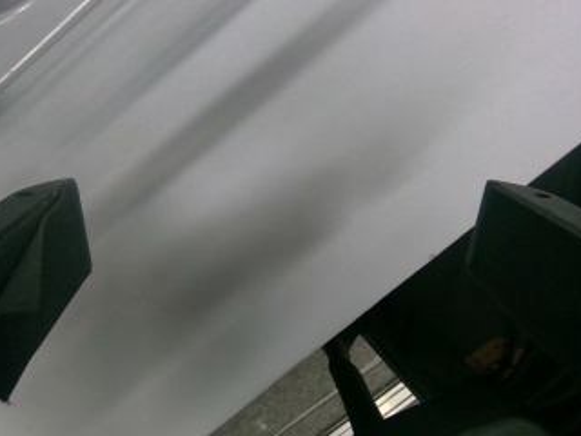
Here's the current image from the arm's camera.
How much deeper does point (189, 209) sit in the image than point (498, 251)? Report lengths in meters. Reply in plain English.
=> Point (189, 209) sits 0.025 m further back.
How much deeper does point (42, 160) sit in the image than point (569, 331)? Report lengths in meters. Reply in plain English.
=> Point (42, 160) sits 0.025 m further back.
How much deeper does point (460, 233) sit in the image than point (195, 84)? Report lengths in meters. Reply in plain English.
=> Point (460, 233) sits 0.036 m further back.
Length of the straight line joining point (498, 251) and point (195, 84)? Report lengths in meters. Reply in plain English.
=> Best guess: 0.083 m.
